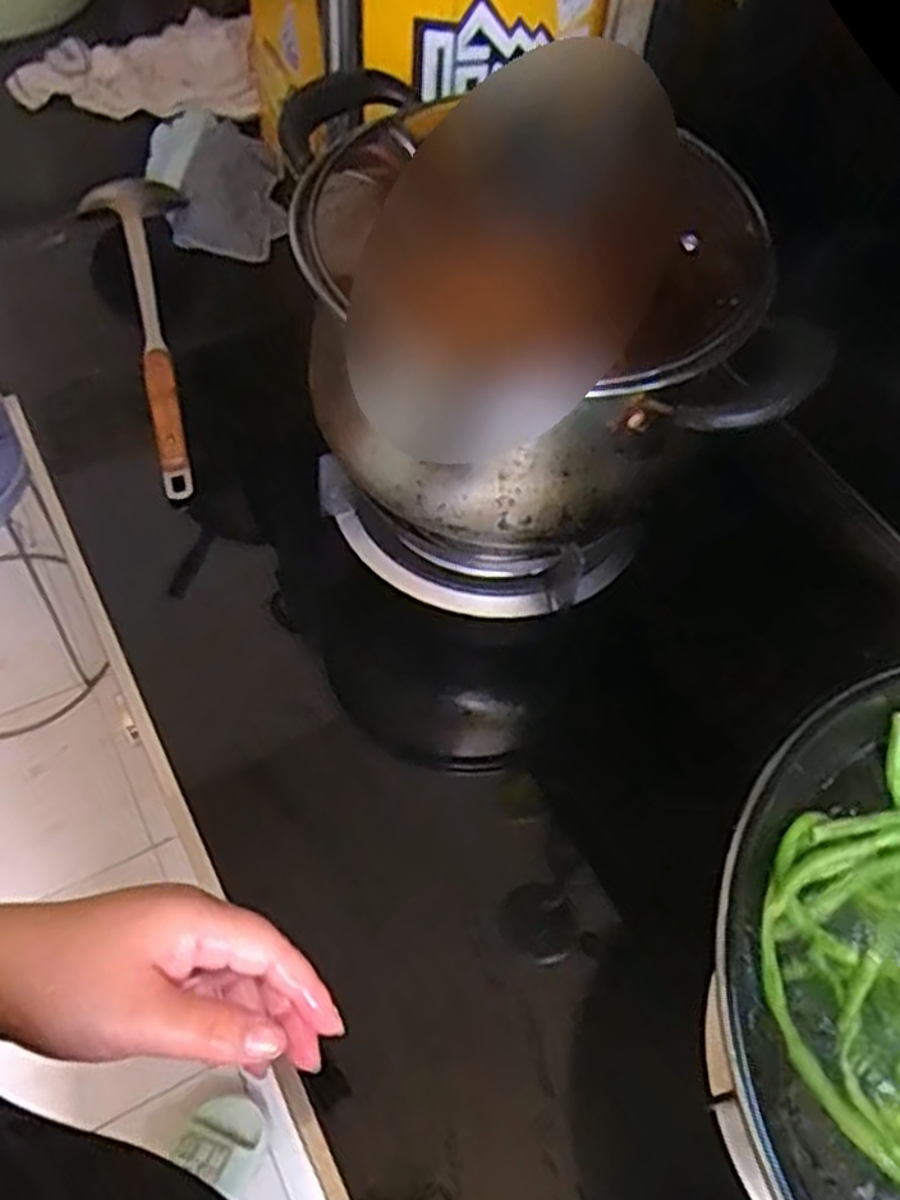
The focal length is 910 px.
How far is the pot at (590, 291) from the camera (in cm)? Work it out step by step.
Endpoints: (309, 348), (836, 348)
Actual span ≈ 30.4 cm
Span in the image = 836 − 309 = 527 px
Depth = focal length × actual span / span in the image = 910 × 30.4 / 527 = 52.5 cm
